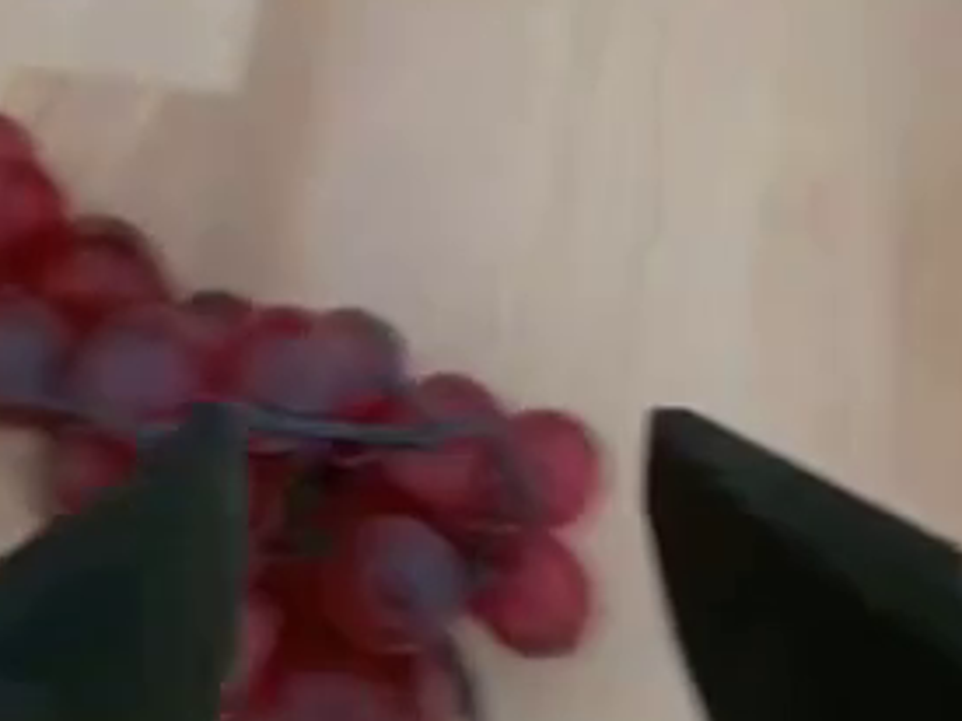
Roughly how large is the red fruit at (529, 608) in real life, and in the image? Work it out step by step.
Real span ~ 1.5 cm
Edges: (497, 638), (578, 565)
Span in pixels = sqrt((578 - 497)**2 + (638 - 565)**2) = 109 px
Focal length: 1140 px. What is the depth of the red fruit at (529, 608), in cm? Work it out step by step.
Distance from the camera = focal length * real span / span in pixels = 1140 * 1.5 / 109 = 15.7 cm
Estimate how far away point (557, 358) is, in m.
0.19
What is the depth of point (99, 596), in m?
0.07
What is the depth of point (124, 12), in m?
0.21
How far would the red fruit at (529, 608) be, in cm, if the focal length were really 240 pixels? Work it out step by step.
Distance from the camera = focal length * real span / span in pixels = 240 * 1.5 / 109 = 3.3 cm
